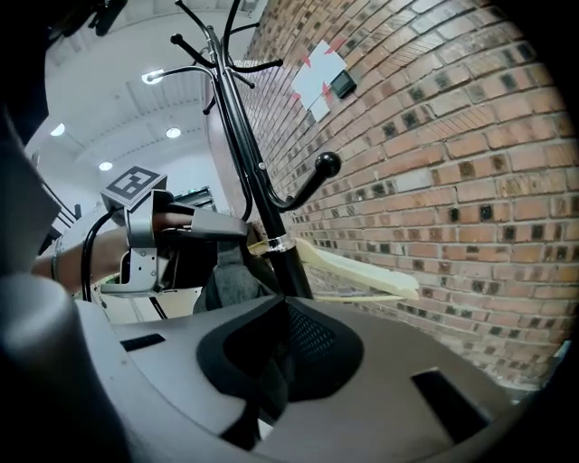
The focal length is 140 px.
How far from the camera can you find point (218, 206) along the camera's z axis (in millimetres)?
4772

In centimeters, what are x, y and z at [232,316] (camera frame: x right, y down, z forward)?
(-3.5, 5.3, 7.3)

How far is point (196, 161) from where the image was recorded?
4315 millimetres

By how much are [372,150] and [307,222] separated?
23.34 inches

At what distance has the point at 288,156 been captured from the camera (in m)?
0.812

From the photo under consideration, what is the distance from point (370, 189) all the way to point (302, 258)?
0.400 meters

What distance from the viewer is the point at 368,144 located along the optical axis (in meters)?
0.391

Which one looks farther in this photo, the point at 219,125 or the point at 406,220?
the point at 219,125

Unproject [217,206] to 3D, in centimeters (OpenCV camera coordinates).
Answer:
(-269.5, -90.7, 476.1)

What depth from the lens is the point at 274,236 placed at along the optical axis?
20.7cm

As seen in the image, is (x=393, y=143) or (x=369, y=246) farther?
(x=369, y=246)

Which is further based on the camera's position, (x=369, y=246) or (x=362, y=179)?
(x=369, y=246)

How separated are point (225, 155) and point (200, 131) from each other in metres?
3.785

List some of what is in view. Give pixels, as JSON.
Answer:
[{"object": "cream wooden hanger", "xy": [357, 269]}]

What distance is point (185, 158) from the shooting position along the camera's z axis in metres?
4.123

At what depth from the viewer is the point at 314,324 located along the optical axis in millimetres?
71

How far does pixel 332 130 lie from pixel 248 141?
1.583 feet

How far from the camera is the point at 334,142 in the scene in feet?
1.648
